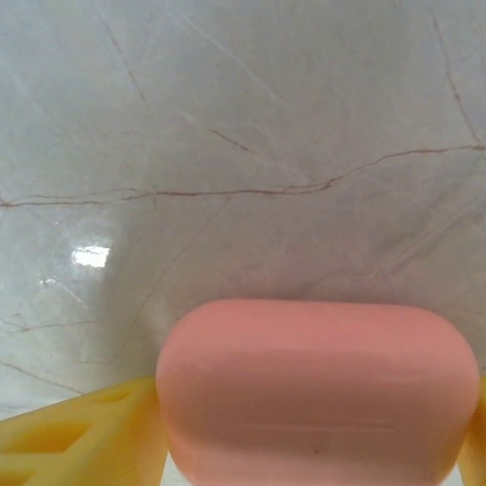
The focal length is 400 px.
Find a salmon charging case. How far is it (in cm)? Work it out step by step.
Position in the image: (282, 392)
Edge pixels: (158, 392), (478, 392)
Apparent size = 478 - 158 = 320 px
Real size ≈ 5.7 cm
Depth = focal length · real size / apparent size = 400 · 5.7 / 320 = 7.1 cm
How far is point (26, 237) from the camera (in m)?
0.08
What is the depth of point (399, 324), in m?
0.07
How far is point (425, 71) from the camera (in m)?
0.06
